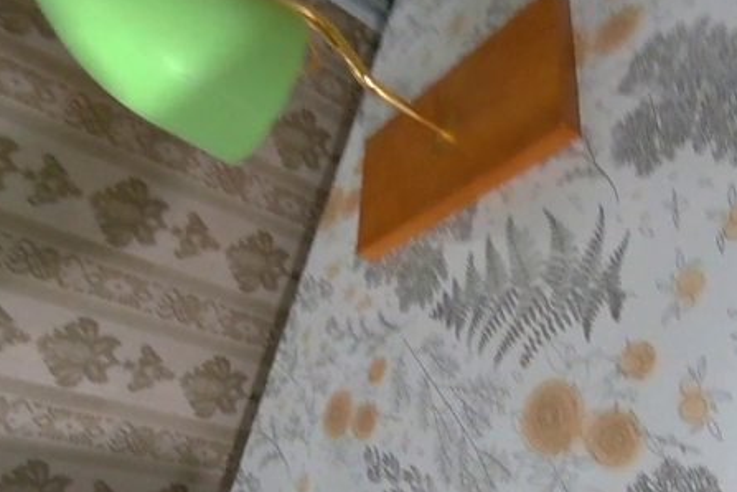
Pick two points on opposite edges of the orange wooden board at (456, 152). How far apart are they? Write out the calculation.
True span ≈ 21.4 cm
Opposite edges: (360, 234), (573, 54)
Apparent span = √((573 - 360)² + (234 - 54)²) = 279 px
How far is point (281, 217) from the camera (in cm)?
70.6
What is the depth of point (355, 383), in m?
0.508
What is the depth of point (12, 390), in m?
0.583
